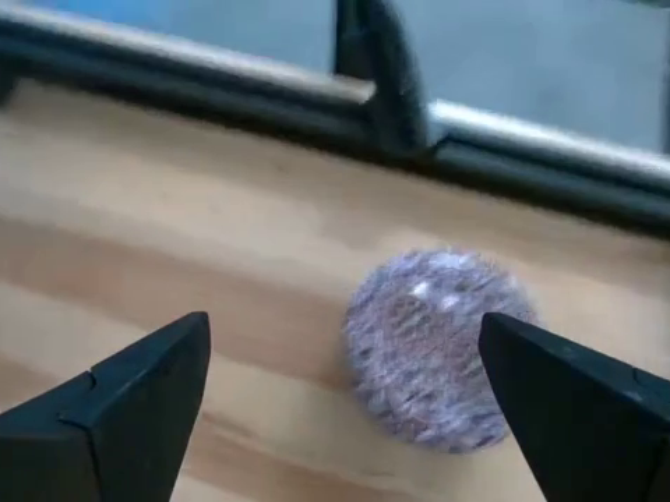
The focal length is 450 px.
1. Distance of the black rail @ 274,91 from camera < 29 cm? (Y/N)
Y.
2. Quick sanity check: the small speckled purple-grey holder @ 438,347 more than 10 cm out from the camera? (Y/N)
Y.
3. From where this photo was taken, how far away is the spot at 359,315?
14 cm.
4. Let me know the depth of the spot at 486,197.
20 cm.
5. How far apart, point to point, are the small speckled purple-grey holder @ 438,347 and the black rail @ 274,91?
13 cm.
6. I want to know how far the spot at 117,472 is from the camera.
6 cm.
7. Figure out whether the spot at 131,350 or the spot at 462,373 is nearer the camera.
The spot at 131,350.
